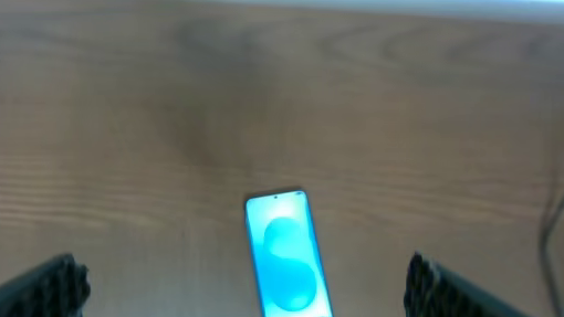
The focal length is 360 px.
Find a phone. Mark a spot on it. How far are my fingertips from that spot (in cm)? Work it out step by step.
Where the fingertips would meet: pixel (245, 279), depth ≈ 9.5 cm
Phone: pixel (296, 308), depth ≈ 38.2 cm
Ahead = object depth − fingertip depth = 38.2 − 9.5 = 28.7 cm
Right of the fingertips ≈ 5.2 cm
Down from the fingertips ≈ 13.3 cm
Straight-line distance = √(ahead² + right² + down²) = √(28.7² + 5.2² + 13.3²) = 32.1 cm
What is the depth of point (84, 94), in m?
0.434
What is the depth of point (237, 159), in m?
0.433
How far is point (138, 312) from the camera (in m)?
0.372
